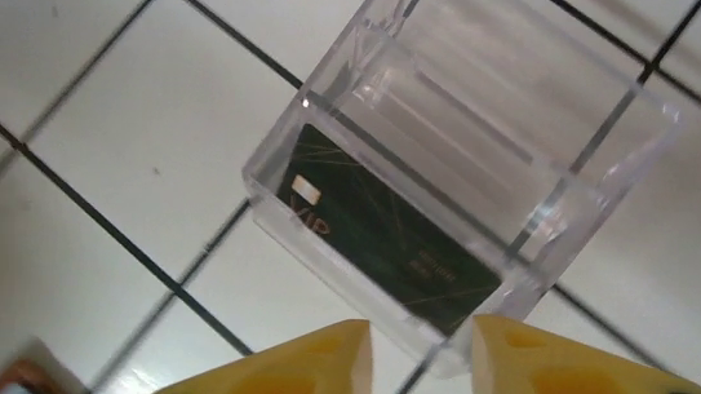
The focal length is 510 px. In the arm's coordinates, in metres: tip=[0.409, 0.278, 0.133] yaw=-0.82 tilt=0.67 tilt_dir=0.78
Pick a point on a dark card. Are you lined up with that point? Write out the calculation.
Dark card: pixel (386, 255)
Spot straight below the gripper: (427, 306)
Offset right in the image ~ -0.013 m
Offset up in the image ~ 0.018 m
Image right, in the arm's axes = (cos(yaw), sin(yaw)) = (cos(-0.82), sin(-0.82)) = (0.682, -0.731)
Image up, in the arm's axes = (-sin(yaw), cos(yaw)) = (0.731, 0.682)
Move = offset right * image right + offset up * image up = -0.013 * (0.682, -0.731) + 0.018 * (0.731, 0.682) = (0.004, 0.022) m
Goal = tip + move = (0.409, 0.278) + (0.004, 0.022) = (0.413, 0.300) m
Length of the move = sqrt(0.004**2 + 0.022**2) = 0.022 m
Lined up (within 0.02 m)? 0.022 >= 0.02, so no
